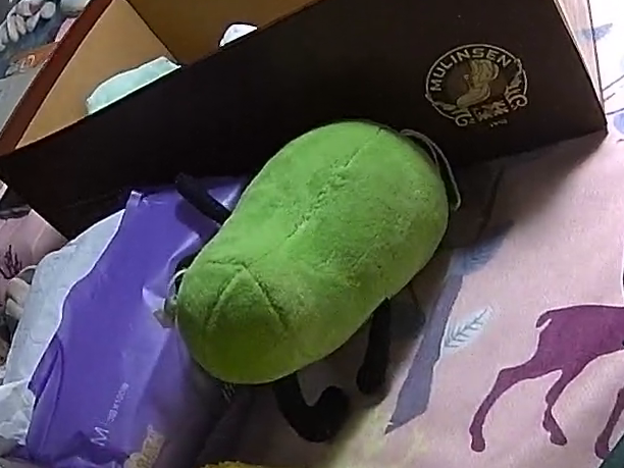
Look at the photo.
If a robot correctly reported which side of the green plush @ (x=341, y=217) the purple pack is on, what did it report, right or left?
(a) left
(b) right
(a)
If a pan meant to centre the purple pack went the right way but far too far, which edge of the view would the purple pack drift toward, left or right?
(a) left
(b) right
(b)
